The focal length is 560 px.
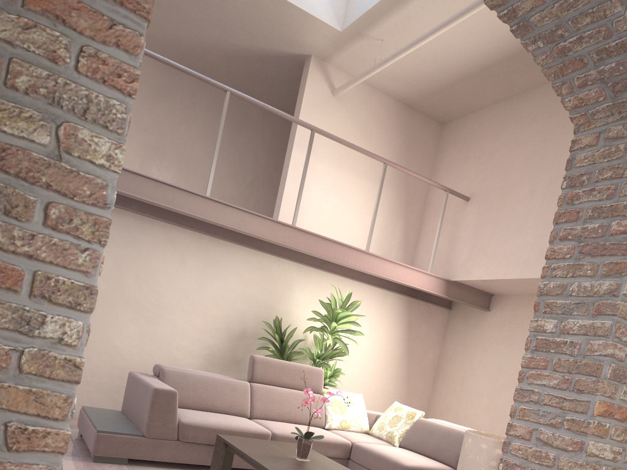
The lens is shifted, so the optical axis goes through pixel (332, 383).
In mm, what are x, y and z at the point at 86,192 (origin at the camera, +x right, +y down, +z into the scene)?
(-509, -395, 1150)

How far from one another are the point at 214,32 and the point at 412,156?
2616 mm

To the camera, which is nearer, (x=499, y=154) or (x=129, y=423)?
(x=129, y=423)

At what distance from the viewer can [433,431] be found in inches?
194

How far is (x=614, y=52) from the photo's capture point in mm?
2019

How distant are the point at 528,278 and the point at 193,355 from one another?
3472 millimetres

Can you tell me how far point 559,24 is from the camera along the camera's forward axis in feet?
6.65

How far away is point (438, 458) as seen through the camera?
4713 mm

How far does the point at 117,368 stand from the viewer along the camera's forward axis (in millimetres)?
5413

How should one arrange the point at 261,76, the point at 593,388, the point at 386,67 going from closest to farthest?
1. the point at 593,388
2. the point at 386,67
3. the point at 261,76

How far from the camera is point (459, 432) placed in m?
4.73

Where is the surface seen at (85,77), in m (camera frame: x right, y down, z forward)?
(-0.50, -0.62, 1.12)

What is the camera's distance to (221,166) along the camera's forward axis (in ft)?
24.4

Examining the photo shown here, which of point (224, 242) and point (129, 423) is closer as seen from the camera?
point (129, 423)

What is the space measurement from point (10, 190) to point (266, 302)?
16.5ft

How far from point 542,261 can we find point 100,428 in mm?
4202

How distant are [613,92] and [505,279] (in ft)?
12.0

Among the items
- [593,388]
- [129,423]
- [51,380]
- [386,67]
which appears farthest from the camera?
[386,67]

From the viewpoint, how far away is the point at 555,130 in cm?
546

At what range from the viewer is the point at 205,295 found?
574 cm

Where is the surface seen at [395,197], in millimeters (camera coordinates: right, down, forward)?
(774, -2288, 6827)

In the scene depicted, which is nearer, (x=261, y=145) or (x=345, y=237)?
(x=345, y=237)

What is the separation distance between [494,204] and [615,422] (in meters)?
4.42
